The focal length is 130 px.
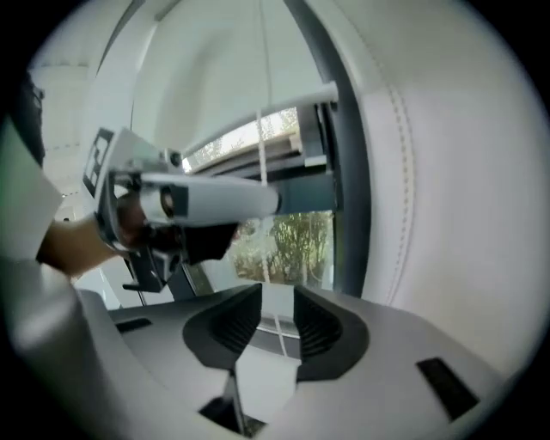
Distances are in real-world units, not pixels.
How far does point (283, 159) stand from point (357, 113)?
124 mm

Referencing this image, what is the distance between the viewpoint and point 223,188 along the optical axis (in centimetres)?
7.6

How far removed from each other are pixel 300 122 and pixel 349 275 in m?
0.239

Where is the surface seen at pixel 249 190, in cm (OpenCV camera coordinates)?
(-1.8, -2.0, 8.5)

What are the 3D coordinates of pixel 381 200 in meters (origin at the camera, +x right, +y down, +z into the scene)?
(0.105, -0.020, 0.108)

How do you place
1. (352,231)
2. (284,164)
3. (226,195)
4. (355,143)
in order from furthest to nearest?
(284,164)
(352,231)
(355,143)
(226,195)

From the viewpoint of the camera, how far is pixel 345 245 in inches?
6.22

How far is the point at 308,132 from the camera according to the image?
0.169 metres

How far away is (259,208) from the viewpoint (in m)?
0.089

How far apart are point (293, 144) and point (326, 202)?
0.348ft

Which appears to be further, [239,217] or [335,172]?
[335,172]

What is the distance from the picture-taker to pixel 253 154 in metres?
0.213

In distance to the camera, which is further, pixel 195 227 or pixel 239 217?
pixel 195 227

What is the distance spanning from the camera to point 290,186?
0.717 feet

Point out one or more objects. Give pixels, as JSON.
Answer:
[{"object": "chain", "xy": [262, 155]}]

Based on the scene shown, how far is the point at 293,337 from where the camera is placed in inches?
16.36

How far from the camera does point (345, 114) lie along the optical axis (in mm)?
117

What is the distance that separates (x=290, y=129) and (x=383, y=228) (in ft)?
0.624
